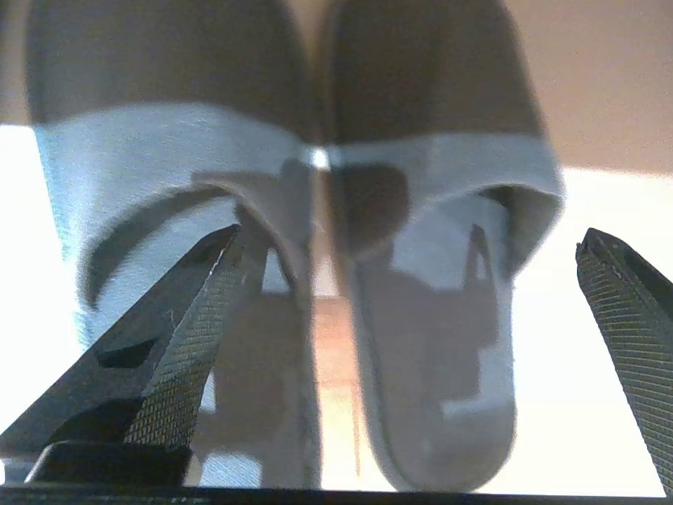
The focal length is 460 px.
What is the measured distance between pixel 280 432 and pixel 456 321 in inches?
3.76

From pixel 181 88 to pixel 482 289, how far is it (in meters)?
0.159

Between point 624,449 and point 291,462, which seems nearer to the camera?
point 291,462

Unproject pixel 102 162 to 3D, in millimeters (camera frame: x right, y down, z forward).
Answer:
(-83, -32, 169)

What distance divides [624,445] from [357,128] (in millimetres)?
331

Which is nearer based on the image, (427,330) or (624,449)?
(427,330)

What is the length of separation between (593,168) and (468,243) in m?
0.126

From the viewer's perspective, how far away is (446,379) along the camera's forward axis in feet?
0.710

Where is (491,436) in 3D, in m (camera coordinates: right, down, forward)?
(0.077, 0.092, 0.220)

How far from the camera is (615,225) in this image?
0.280 metres

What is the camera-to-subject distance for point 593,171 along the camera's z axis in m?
0.280

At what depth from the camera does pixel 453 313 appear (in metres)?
0.219

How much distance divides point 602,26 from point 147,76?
30.0cm

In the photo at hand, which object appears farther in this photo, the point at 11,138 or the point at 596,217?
the point at 596,217

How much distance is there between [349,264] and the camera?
0.727ft

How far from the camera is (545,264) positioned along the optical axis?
25.9cm

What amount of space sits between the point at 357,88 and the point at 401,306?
10.6 centimetres

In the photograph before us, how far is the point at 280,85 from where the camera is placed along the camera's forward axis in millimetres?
209

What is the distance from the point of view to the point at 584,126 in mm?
284

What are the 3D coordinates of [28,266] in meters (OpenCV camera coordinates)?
(-0.129, 0.006, 0.201)

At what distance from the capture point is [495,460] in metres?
0.221
